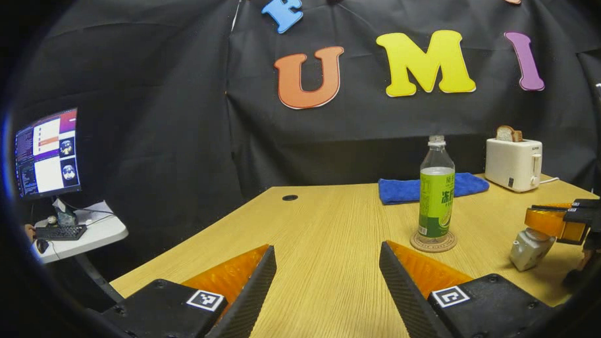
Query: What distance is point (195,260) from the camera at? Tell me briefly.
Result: The depth is 13.7 inches.
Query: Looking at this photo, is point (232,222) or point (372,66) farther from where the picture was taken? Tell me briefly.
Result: Probably point (372,66).
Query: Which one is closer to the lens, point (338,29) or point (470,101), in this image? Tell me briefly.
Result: Point (470,101) is nearer the lens.
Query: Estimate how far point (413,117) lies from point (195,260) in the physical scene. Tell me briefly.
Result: ~29.9 inches
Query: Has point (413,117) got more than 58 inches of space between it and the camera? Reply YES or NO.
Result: NO
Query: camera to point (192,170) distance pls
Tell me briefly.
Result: Depth: 30.5 inches.
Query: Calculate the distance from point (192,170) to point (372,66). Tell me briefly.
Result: They're about 32.3 inches apart.
